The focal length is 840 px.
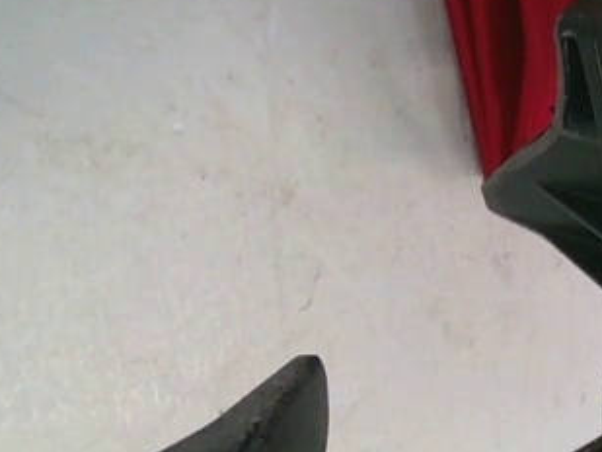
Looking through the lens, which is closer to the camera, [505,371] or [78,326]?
[78,326]

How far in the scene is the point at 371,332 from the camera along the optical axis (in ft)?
0.976

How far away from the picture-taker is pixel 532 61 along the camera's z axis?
1.037 ft

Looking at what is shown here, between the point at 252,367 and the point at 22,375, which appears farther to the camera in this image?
the point at 252,367

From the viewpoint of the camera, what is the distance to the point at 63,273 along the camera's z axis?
9.10 inches

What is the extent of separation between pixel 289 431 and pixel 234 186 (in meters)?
0.147

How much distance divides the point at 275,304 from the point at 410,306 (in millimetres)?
60

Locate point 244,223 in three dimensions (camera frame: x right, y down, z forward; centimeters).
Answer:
(-1.6, -0.1, 26.2)

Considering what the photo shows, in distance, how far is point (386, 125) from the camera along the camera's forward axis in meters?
0.291

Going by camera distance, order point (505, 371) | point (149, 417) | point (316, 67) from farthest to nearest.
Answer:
point (505, 371)
point (316, 67)
point (149, 417)

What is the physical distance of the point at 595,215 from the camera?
0.248m

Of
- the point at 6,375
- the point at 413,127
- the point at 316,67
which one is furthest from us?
the point at 413,127

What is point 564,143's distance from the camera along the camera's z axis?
0.237 meters

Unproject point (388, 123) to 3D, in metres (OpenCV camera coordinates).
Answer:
(0.031, -0.035, 0.291)

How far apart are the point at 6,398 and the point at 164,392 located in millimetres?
43

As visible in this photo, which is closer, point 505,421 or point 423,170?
point 423,170

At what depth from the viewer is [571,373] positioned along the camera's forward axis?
14.84 inches

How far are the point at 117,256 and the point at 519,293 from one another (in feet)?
0.583

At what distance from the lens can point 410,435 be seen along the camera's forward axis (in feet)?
1.036

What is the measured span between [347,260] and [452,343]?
0.221 ft

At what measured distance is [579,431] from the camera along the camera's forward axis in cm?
38.8

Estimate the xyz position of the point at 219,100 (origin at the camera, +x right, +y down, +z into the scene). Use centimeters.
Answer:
(-2.2, -3.6, 25.2)

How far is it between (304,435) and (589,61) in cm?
11.9
